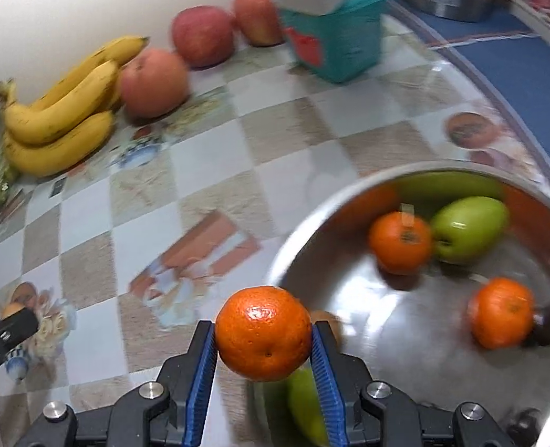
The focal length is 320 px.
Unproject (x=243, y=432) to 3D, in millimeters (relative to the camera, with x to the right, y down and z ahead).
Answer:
(-18, 125, 164)

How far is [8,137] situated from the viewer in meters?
0.289

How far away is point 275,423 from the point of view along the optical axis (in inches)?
5.58

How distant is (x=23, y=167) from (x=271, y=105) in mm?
298

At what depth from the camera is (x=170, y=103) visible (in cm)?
29.0

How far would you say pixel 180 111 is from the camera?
0.303 metres

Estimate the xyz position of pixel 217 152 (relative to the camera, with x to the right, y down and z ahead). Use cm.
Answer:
(-4.8, -6.0, 26.3)

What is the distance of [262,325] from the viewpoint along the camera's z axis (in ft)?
0.340

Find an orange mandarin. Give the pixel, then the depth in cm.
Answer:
[262,333], 10.3 cm

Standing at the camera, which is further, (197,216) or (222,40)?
(222,40)

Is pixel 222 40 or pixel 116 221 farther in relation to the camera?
pixel 222 40

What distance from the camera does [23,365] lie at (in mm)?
213

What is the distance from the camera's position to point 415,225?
0.169m

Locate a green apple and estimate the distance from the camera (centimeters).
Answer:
(468, 223), 16.0 centimeters

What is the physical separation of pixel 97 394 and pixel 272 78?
318 mm

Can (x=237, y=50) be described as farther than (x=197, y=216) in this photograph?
Yes

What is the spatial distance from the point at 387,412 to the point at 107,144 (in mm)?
352

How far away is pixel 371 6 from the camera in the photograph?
0.212 metres

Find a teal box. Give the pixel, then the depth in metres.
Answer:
(335, 34), 0.225 metres

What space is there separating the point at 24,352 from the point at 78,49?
0.371m
